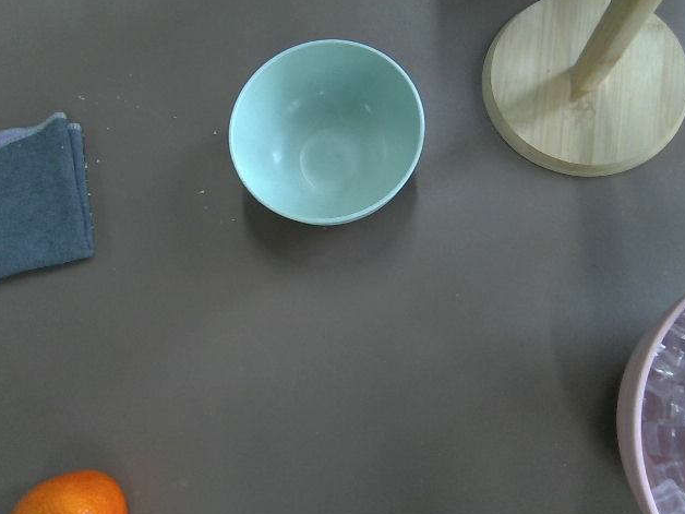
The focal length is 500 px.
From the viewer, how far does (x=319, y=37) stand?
423 millimetres

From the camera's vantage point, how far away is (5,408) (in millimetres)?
388

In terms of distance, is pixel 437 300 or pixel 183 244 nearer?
pixel 437 300

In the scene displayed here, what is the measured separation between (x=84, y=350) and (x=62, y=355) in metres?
0.018

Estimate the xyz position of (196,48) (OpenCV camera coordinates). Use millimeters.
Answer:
(-125, -179, 434)

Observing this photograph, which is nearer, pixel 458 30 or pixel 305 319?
pixel 305 319

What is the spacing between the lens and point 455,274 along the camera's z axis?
14.59 inches

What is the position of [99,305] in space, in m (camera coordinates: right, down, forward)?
(-0.191, 0.038, 0.397)

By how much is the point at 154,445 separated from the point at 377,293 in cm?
19.8

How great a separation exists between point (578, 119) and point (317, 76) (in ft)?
0.640

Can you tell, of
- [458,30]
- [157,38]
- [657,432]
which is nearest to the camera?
[657,432]

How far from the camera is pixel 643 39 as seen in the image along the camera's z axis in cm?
37.8

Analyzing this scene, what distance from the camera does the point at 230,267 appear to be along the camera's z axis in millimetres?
391

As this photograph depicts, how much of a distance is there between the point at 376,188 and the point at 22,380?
0.311 m

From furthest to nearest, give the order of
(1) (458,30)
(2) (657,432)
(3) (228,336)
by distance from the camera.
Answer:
(1) (458,30)
(3) (228,336)
(2) (657,432)

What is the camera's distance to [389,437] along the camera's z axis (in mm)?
353

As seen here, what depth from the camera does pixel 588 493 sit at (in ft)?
1.083

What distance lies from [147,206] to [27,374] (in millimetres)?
159

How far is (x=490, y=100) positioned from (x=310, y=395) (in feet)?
0.853

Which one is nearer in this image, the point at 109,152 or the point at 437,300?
the point at 437,300

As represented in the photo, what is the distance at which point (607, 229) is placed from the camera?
1.197 feet

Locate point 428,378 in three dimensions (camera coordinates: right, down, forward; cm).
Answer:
(6.1, 8.6, 35.8)

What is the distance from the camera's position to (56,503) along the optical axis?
0.322 m
